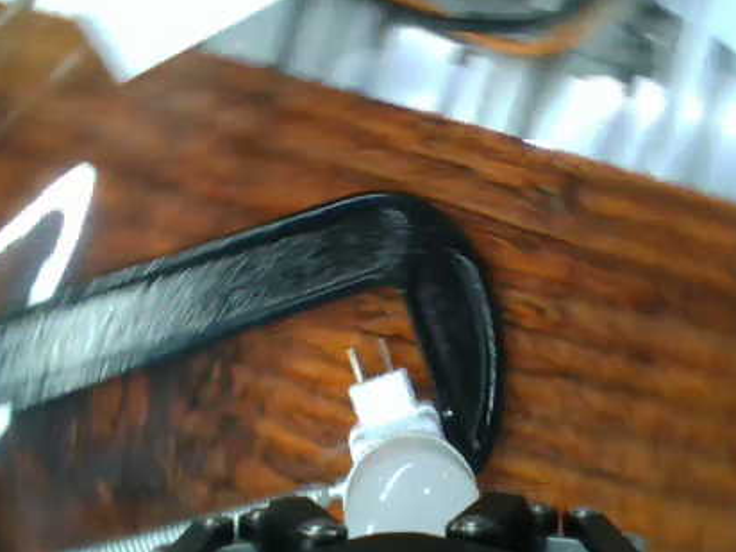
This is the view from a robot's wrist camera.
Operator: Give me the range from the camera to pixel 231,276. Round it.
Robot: 15 inches
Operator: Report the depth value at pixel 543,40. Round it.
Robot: 15 inches
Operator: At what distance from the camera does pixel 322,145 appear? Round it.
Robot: 15 inches
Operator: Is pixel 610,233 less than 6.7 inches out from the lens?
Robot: No
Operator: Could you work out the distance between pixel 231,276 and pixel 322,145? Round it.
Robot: 3 inches
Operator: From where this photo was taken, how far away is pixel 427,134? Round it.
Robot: 15 inches
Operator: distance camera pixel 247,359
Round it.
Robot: 15 inches
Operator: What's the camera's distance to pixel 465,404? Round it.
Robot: 15 inches
